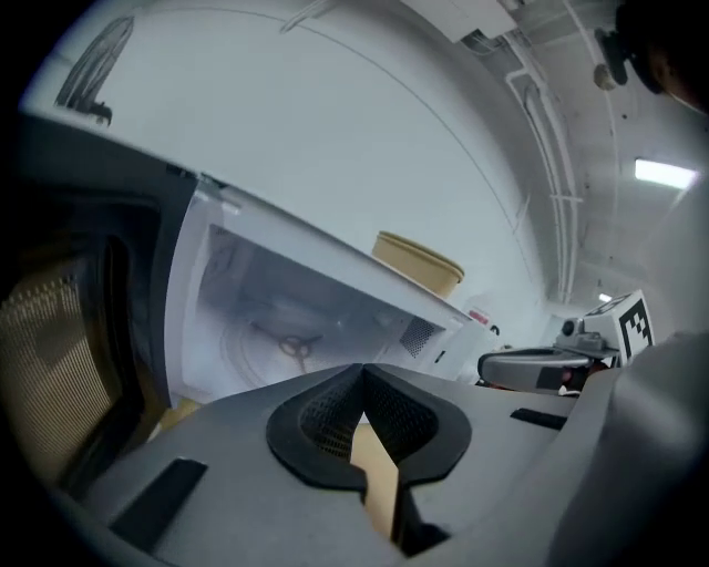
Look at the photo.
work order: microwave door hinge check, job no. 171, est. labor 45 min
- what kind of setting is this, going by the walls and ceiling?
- white indoor room with exposed pipes
- What's farther from the viewpoint: pixel (423,194) or the turntable plate at (277,346)?
- pixel (423,194)
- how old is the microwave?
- can't tell its age from the photo.
- Of pixel (332,256) and pixel (391,261), which sits deeper in the scene?
- pixel (391,261)
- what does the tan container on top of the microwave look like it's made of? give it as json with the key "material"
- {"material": "plastic or paper"}
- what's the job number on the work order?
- job no. 171
